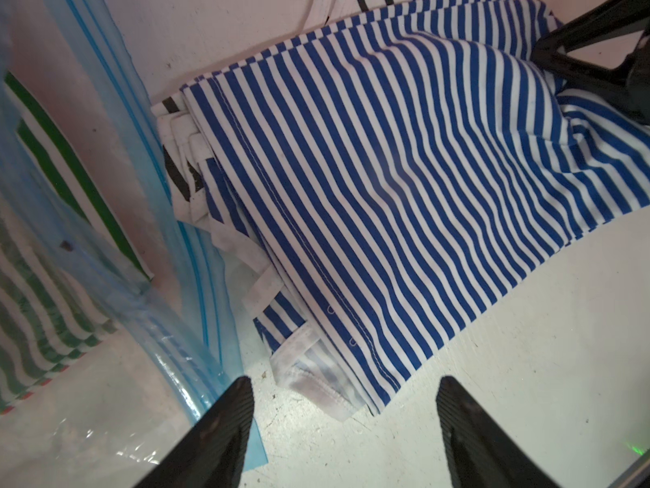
### I want to know how far the spot at (403, 432) is from the camera.
Approx. 0.185 metres.

### How much more depth does the spot at (602, 371) have than the spot at (342, 115)?
Approx. 0.048 metres.

### Tell me the distance from the viewpoint to the zip strip at pixel (201, 274).
Approx. 0.166 metres.

### is the camera less than 0.12 metres away from the spot at (525, 364)
No.

### What's the distance to the spot at (524, 231) from the camera position?
Approx. 0.186 metres.

### What depth does the camera see the spot at (44, 106) at?
Approx. 0.154 metres.

### is the camera less than 0.3 metres away from the spot at (319, 460)
Yes.

